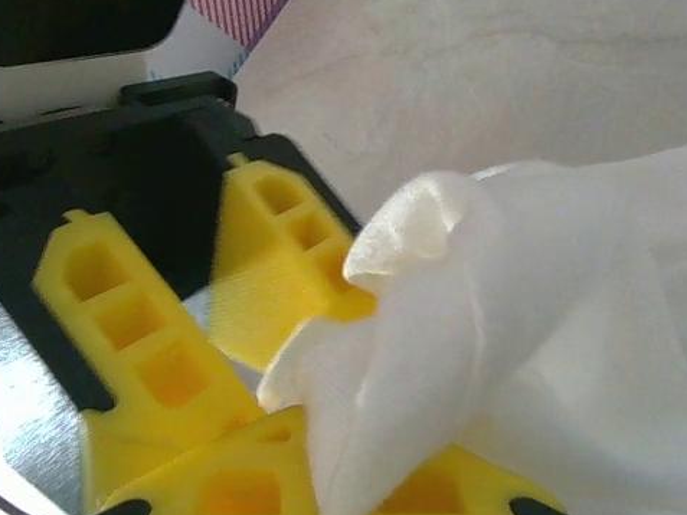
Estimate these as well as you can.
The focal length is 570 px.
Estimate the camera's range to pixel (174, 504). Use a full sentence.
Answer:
The range from the camera to pixel (174, 504) is 0.064 m.
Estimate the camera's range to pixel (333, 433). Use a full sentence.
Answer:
The range from the camera to pixel (333, 433) is 0.068 m.
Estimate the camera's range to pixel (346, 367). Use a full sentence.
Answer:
The range from the camera to pixel (346, 367) is 0.072 m.
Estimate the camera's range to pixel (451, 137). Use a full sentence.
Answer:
The range from the camera to pixel (451, 137) is 0.369 m.
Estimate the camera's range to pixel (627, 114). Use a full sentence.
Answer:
The range from the camera to pixel (627, 114) is 0.290 m.
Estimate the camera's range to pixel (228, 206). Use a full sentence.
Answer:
The range from the camera to pixel (228, 206) is 0.134 m.
